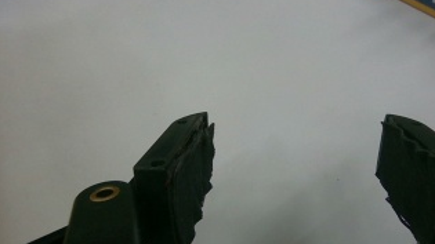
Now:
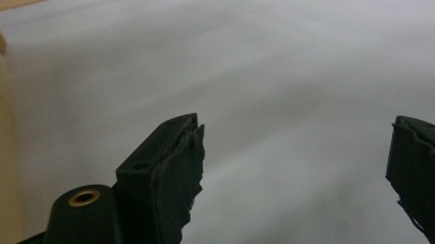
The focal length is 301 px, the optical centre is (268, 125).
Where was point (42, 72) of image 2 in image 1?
[16, 60]
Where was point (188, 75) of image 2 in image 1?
[174, 55]
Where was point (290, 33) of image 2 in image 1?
[282, 4]
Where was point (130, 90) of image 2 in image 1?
[112, 75]
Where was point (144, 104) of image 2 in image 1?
[128, 89]
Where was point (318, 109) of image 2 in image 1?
[314, 86]
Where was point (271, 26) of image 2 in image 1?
out of view
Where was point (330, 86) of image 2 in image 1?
[327, 60]
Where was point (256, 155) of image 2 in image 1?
[249, 138]
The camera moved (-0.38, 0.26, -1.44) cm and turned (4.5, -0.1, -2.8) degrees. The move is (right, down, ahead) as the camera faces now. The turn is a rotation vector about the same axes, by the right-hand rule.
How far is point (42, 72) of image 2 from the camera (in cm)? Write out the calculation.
In image 1: (16, 60)
Lens distortion: small
Corrected for the turn = (16, 60) rotated by (-4.5, 0.1, 2.8) degrees = (24, 73)
Parallax in x = 24 - 42 = -18 px
Pixels from centre = 24 - 268 = -244 px
Depth = (focal length × move right - pixels from centre × move ahead) / parallax = (301 × (-0.38) - (-244) × (-1.44)) / (-18) = (-114.38 - 351.36) / (-18) = -465.74 / (-18) = 25.9 cm
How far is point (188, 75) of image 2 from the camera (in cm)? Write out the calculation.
In image 1: (174, 55)
Lens distortion: small
Corrected for the turn = (174, 55) rotated by (-4.5, 0.1, 2.8) degrees = (179, 75)
Parallax in x = 179 - 188 = -9 px, too small to triangulate
Estimated depth ≈ 26.1 cm
